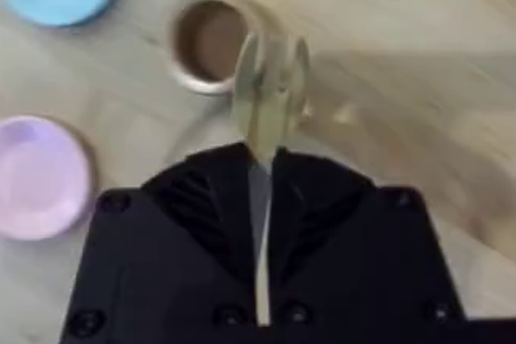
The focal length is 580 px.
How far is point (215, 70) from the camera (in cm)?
33.0
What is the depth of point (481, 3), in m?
0.354
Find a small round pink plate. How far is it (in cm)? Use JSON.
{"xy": [27, 167], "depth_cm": 37.1}
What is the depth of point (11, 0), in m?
0.364
